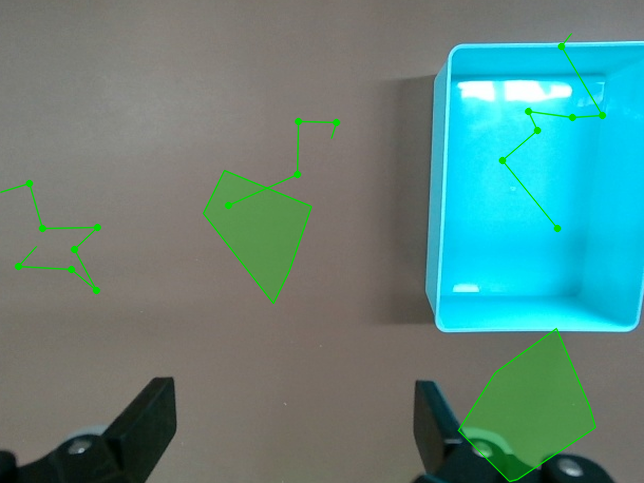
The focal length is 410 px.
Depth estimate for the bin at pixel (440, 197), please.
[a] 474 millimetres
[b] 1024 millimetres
[a] 474 millimetres
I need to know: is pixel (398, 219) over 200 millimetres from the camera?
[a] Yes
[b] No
[a] Yes
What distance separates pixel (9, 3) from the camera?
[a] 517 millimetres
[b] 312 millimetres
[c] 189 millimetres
[a] 517 millimetres
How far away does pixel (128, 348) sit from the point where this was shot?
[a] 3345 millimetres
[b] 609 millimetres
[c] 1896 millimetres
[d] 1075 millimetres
[b] 609 millimetres
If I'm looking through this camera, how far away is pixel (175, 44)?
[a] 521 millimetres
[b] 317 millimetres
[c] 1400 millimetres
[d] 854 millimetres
[a] 521 millimetres
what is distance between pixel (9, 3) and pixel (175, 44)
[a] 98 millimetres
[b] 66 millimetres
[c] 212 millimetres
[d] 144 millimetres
[c] 212 millimetres
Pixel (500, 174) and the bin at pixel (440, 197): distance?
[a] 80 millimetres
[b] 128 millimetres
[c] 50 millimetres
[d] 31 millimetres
[b] 128 millimetres
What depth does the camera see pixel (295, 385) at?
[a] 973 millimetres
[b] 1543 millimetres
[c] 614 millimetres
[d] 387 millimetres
[c] 614 millimetres
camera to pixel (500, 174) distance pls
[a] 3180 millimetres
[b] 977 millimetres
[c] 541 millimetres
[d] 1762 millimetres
[c] 541 millimetres
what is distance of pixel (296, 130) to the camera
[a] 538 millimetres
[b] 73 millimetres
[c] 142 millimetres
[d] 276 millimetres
[a] 538 millimetres
